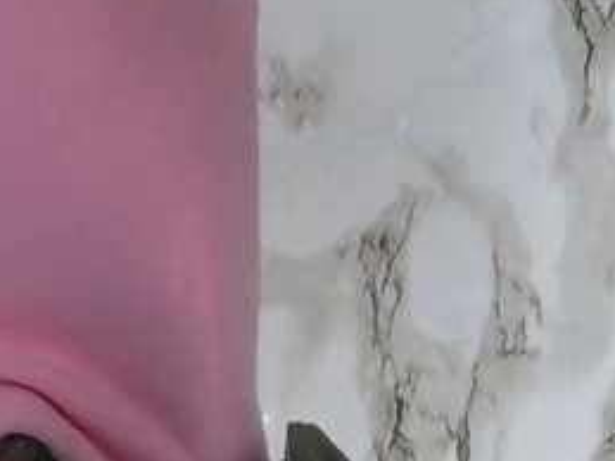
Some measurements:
When the spot at x=578, y=153 and the spot at x=10, y=188 are compared by camera distance, the farther is the spot at x=578, y=153.
From where the picture was taken, the spot at x=430, y=226 is about 9.0 inches away.
Ranking the spot at x=198, y=139 and the spot at x=573, y=67 by depth, the farther comes out as the spot at x=573, y=67.
